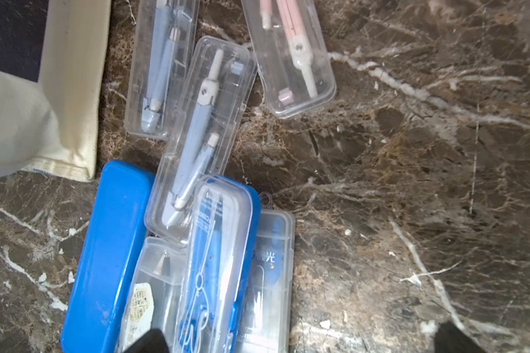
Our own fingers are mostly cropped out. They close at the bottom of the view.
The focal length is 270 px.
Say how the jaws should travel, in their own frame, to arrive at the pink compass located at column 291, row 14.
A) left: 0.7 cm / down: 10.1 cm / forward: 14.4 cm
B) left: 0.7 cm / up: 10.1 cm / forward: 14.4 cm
B) left: 0.7 cm / up: 10.1 cm / forward: 14.4 cm

